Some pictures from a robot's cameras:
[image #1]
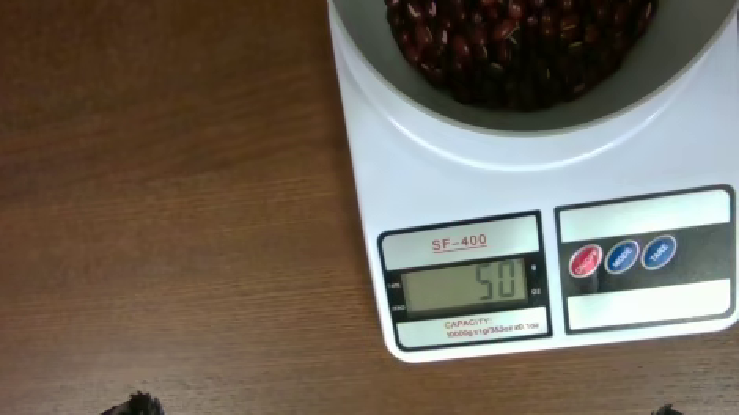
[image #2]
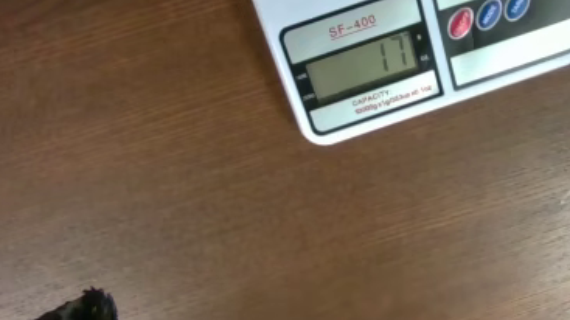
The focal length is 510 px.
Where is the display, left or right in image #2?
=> Right.
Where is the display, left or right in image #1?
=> Right.
